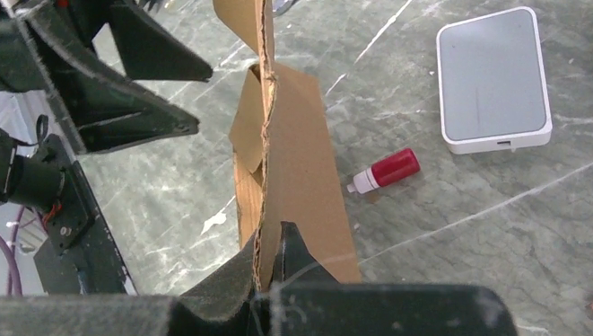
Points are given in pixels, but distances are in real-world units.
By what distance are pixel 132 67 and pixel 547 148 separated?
33.7 centimetres

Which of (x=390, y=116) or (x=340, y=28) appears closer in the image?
(x=390, y=116)

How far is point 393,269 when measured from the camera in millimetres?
297

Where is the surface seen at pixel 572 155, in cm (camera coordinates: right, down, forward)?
(18.9, -0.8, 26.4)

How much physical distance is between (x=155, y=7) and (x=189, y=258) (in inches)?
15.04

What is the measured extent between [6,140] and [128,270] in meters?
0.21

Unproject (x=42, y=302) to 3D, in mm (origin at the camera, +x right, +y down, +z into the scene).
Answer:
(-22, 12, 33)

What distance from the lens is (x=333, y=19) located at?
40.4cm

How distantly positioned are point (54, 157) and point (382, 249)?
0.50 meters

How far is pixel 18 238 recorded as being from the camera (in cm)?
55.5

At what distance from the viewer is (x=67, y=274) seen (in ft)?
1.56

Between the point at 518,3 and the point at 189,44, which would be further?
the point at 189,44

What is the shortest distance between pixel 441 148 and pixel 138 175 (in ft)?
1.16

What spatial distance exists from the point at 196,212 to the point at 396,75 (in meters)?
0.24

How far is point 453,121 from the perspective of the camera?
28.8cm

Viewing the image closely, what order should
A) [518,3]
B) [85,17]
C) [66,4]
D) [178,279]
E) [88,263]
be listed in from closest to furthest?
[66,4] → [85,17] → [518,3] → [178,279] → [88,263]

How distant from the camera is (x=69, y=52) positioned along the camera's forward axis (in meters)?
0.23

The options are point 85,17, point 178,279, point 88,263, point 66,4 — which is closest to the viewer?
point 66,4

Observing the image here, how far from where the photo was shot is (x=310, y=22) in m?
0.42

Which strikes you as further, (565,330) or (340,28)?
(340,28)

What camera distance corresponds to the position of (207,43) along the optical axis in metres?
0.49

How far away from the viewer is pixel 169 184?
0.45 m

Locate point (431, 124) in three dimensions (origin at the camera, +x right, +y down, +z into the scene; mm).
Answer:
(110, -35, 319)
